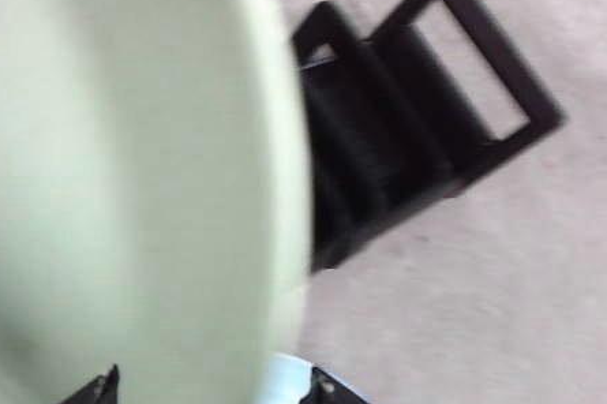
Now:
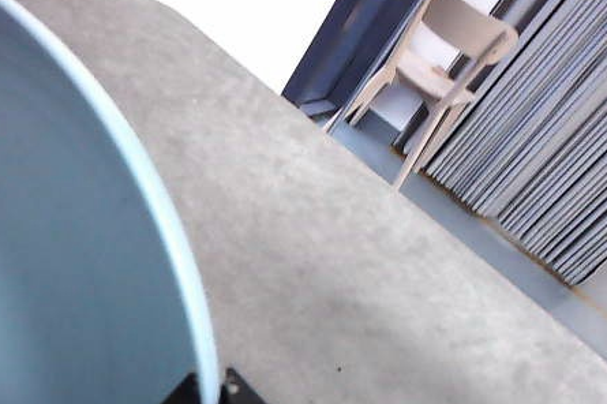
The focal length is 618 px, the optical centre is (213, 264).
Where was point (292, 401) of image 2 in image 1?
[558, 151]
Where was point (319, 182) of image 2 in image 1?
out of view
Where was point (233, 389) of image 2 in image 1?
on the gripper
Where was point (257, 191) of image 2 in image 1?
out of view
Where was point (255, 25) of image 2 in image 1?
out of view
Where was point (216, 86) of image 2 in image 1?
out of view
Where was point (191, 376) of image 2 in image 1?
on the gripper
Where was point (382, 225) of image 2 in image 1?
out of view
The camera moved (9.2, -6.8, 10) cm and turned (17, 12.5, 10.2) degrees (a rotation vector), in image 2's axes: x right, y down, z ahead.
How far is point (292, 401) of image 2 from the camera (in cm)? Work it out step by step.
In image 1: (558, 151)
Lens distortion: small
Without the rotation = (558, 151) rotated by (-17, -12.5, -10.2) degrees = (386, 295)
Shift in y = 295 - 401 = -106 px
Pixels from centre = 295 - 264 = 31 px
Depth = (focal length * move down - pixels from centre * move ahead) / shift = (618 * (-6.8) - 31 * 10) / (-106) = (-4202.4 - 310) / (-106) = -4512.4 / (-106) = 42.6 cm
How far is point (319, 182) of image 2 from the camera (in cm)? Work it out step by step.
In image 1: out of view, so can't triangulate
Depth ≈ 71.4 cm
